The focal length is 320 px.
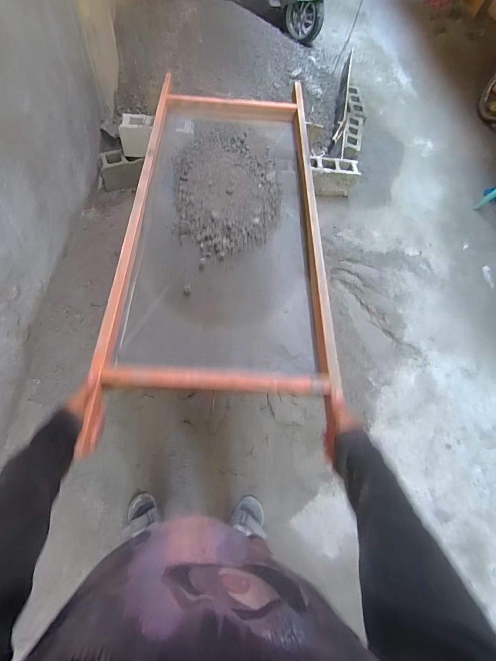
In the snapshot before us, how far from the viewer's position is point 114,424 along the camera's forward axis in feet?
3.803

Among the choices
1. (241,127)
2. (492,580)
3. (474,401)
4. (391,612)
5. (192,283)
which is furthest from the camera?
(474,401)

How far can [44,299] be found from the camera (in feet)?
4.243

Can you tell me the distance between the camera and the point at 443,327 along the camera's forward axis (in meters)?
1.778

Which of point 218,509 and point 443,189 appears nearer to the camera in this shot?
point 218,509

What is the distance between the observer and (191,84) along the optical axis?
1715mm

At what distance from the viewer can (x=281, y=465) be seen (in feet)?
4.138

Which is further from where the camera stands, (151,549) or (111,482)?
(111,482)

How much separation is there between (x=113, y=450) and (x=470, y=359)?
1644mm

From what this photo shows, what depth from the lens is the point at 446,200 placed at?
7.314 ft

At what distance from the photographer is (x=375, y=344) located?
5.352 feet

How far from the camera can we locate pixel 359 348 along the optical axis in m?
1.504

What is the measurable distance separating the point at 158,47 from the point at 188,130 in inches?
54.15

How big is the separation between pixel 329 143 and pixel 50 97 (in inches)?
67.32

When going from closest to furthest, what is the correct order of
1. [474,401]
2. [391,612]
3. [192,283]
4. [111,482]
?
[391,612]
[192,283]
[111,482]
[474,401]

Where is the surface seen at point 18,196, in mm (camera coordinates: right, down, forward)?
(-844, -494, 1032)

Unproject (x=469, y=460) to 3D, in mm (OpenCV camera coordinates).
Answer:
(890, 508, 1519)

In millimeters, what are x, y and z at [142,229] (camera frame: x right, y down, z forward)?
(-264, -254, 741)

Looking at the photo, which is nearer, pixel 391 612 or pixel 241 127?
pixel 391 612

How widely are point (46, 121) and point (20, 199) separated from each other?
0.379 m

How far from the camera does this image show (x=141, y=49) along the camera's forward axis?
1.672m

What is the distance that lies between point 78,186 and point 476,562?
229.7 cm

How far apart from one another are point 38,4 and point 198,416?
5.263 feet
